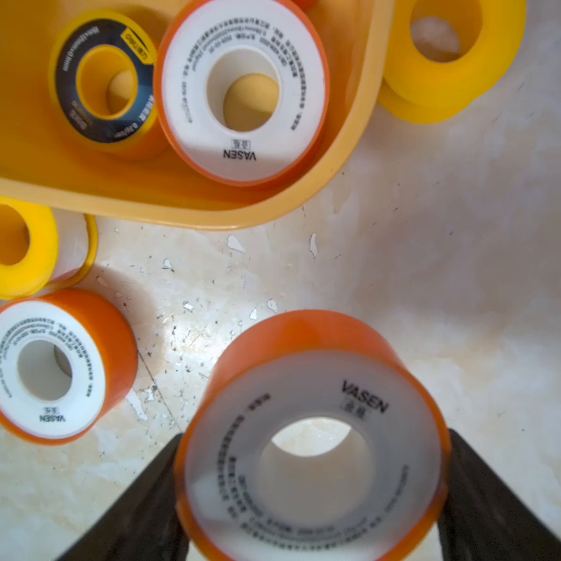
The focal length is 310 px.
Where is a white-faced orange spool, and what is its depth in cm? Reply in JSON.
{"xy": [56, 361], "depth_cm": 16.6}
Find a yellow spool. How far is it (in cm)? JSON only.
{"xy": [21, 248], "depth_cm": 16.3}
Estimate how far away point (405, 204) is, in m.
0.156
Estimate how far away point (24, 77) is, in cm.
14.2
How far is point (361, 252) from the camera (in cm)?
16.1
